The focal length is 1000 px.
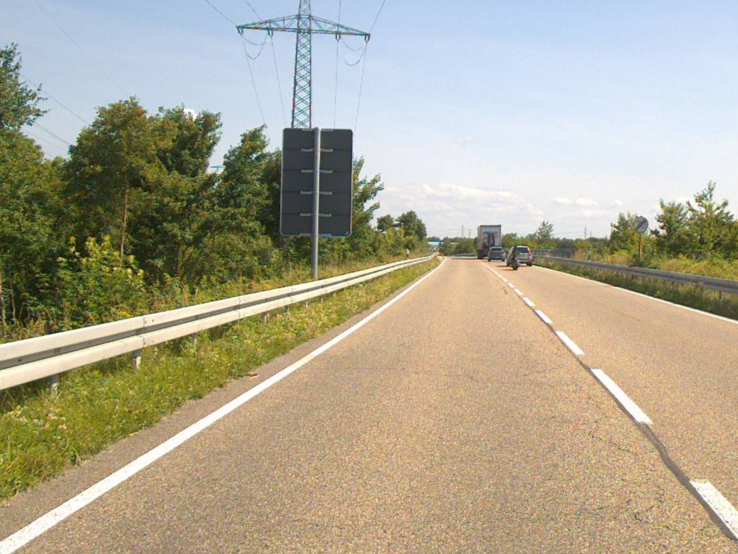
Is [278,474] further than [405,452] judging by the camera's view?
No

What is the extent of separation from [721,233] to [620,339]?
44000 mm

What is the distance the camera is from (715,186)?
2134 inches

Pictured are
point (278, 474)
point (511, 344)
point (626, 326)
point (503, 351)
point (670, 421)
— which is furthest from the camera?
point (626, 326)

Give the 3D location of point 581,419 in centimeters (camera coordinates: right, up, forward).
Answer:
(190, -122, 889)

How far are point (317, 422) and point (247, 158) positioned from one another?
32.9 meters

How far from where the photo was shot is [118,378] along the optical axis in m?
9.52

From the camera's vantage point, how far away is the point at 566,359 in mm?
13608

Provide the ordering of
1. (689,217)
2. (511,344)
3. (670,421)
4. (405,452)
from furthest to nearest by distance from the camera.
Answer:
1. (689,217)
2. (511,344)
3. (670,421)
4. (405,452)

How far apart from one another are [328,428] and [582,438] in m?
2.10

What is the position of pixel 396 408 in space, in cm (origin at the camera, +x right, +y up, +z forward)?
(26, -117, 944)

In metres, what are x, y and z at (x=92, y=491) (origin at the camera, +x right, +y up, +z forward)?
(-1.67, -1.24, 6.33)

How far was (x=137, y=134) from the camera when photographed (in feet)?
98.5

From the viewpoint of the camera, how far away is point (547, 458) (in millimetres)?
7244

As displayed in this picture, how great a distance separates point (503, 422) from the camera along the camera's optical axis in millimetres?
8724

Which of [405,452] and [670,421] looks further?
[670,421]

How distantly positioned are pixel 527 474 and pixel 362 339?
32.2 feet

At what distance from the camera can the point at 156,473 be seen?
682cm

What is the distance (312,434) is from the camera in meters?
8.21

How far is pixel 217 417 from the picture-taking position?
29.3 ft

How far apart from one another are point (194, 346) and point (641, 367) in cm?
560

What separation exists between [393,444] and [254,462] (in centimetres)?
125

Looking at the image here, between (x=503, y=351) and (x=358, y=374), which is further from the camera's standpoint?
(x=503, y=351)
